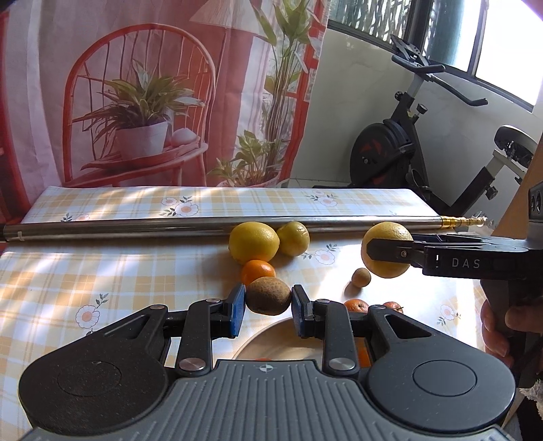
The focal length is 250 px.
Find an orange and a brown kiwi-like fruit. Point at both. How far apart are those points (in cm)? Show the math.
Orange: at (253, 270), depth ≈ 28.2 cm
Brown kiwi-like fruit: at (268, 294), depth ≈ 14.0 cm
Offset in the image plane ≈ 1.8 cm
Depth offset = 28.2 − 14.0 = 14.2 cm
Total distance = √(offset in the image plane² + depth offset²) = √(1.8² + 14.2²) = 14.3 cm
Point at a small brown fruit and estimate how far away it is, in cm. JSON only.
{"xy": [360, 279], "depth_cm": 31.5}
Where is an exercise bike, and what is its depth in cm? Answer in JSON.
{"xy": [387, 158], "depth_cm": 113.2}
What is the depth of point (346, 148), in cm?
150.8
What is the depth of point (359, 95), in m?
1.312
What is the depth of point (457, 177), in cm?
101.3
